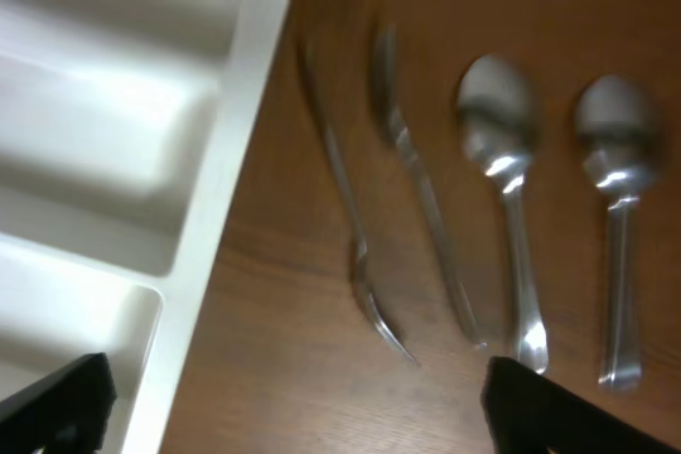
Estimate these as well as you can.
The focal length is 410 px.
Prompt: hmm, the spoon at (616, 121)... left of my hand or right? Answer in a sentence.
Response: The answer is right.

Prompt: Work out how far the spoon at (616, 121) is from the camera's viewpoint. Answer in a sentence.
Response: It's about 23.7 centimetres away.

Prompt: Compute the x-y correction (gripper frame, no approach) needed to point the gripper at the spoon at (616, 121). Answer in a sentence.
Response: The gripper should go 18.8 centimetres to the right and 2.8 centimetres up.

